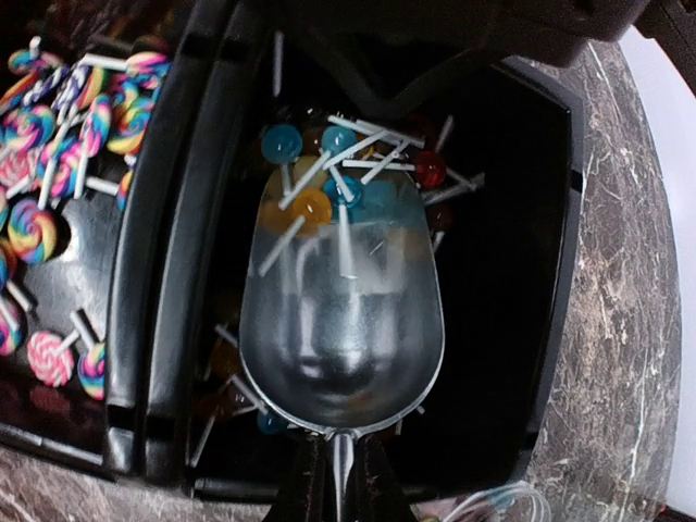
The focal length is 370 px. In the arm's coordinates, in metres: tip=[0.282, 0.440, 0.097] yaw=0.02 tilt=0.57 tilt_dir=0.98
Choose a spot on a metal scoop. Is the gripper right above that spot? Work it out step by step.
Metal scoop: pixel (342, 352)
Where the gripper would land: (279, 371)
Gap right in the picture ≈ 0.006 m
Gap up in the picture ≈ 0.026 m
Picture right, in the arm's axes = (cos(yaw), sin(yaw)) = (cos(0.02), sin(0.02)) = (1.000, 0.020)
Picture up, in the arm's axes = (-sin(yaw), cos(yaw)) = (-0.020, 1.000)
Move = gap right · picture right + gap up · picture up = 0.006 · (1.000, 0.020) + 0.026 · (-0.020, 1.000) = (0.005, 0.026) m
Target = tip + move = (0.282, 0.440) + (0.005, 0.026) = (0.287, 0.466) m
Distance to move = √(0.005² + 0.026²) = 0.026 m
Lined up (within 0.02 m)? 0.026 ≥ 0.02, so no
